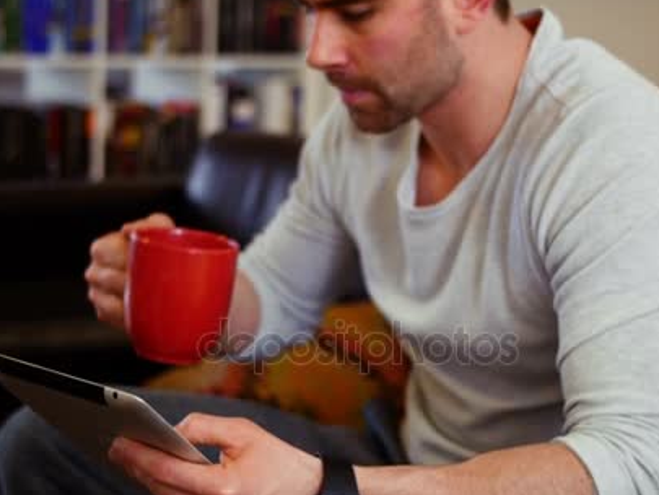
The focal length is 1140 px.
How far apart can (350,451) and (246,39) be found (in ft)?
7.68

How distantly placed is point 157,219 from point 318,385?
511 mm

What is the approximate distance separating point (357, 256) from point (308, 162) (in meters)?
0.14

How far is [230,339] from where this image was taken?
1338mm

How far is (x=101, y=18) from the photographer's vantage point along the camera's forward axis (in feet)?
11.5

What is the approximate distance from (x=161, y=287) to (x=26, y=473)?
334 mm

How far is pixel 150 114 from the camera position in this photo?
3.56 meters

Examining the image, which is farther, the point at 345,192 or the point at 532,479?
the point at 345,192

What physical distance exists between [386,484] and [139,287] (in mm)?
310

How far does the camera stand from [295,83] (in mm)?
3558

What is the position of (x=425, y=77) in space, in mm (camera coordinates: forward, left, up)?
(1204, -102, 180)

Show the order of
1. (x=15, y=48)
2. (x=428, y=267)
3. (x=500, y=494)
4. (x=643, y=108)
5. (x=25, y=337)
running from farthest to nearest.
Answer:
1. (x=15, y=48)
2. (x=25, y=337)
3. (x=428, y=267)
4. (x=643, y=108)
5. (x=500, y=494)

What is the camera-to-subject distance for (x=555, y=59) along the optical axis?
117 cm

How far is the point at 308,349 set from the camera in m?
1.69

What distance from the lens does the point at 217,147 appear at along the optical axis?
2.54m

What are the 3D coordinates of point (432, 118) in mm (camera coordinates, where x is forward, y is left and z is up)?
(1241, -112, 141)

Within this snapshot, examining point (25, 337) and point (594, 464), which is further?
point (25, 337)

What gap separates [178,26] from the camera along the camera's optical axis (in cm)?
353

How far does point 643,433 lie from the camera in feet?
3.01

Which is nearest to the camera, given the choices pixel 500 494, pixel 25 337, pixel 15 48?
pixel 500 494

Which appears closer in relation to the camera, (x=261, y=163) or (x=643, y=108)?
(x=643, y=108)

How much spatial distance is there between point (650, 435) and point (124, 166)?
2849mm

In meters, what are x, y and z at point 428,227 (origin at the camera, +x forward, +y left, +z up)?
(1.24, -0.11, 0.02)
